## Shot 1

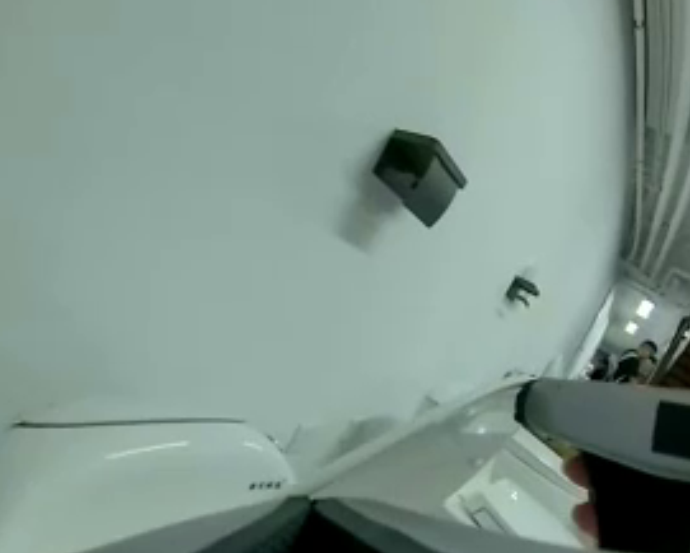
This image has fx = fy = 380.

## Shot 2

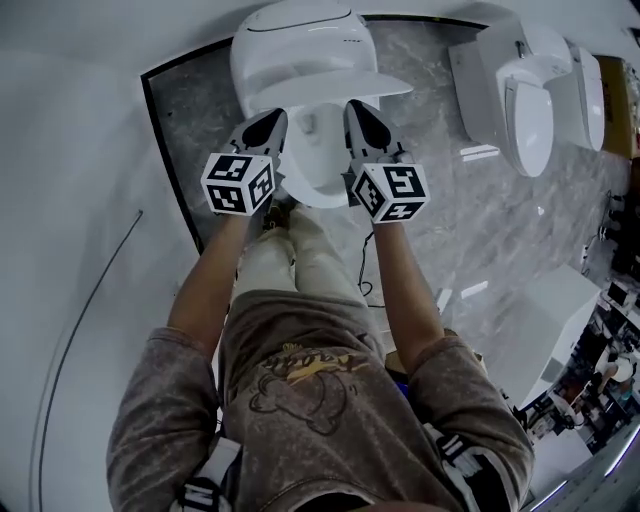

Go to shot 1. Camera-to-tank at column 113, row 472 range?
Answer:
~25.4 centimetres
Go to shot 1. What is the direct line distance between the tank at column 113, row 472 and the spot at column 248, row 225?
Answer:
~41.7 centimetres
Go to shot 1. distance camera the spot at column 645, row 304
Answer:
~491.4 centimetres
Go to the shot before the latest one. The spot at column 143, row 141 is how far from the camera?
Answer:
~43.4 centimetres
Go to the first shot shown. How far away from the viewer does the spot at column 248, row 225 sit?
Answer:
~59.4 centimetres
